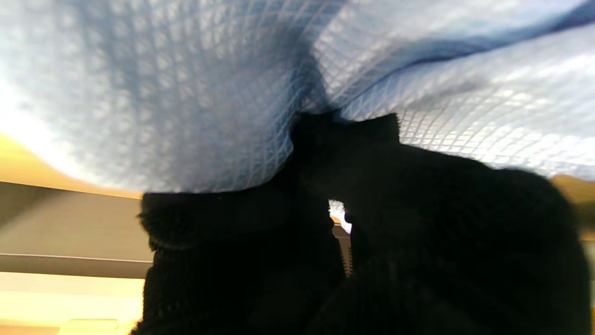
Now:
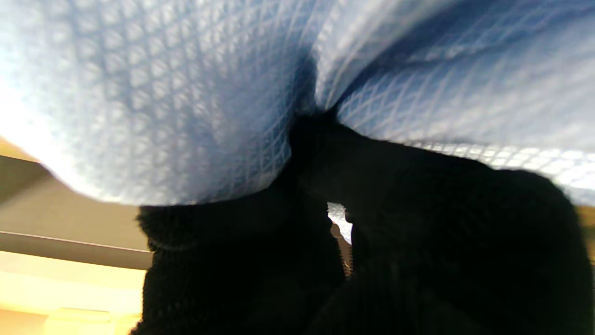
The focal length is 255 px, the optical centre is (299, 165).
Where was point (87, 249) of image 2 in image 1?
[89, 264]
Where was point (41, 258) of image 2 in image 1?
[46, 276]
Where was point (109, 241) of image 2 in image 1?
[110, 254]
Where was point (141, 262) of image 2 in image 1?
[143, 271]
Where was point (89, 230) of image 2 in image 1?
[90, 245]
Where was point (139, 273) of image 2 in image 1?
[142, 282]
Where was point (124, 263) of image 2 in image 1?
[126, 274]
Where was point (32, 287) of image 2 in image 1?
[39, 303]
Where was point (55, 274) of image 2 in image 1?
[61, 289]
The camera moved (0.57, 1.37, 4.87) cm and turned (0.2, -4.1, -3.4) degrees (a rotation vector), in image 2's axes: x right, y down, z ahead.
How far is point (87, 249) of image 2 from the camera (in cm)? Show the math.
Same point in image 1: (89, 264)
Lens distortion: small
Without the rotation = (89, 264) rotated by (-0.2, 4.1, 3.4) degrees = (113, 248)
Parallax in x = 113 - 87 = 26 px
Pixels from centre = 113 - 299 = -186 px
Depth = (focal length × move right - pixels from centre × move ahead) / parallax = (255 × 0.57 - (-186) × 4.87) / 26 = (145.35 - (-905.82)) / 26 = 1051.17 / 26 = 40.4 cm
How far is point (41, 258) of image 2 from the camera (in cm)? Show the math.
Same point in image 1: (46, 276)
Lens distortion: too large to triangulate
Depth by eye ≈ 38.4 cm
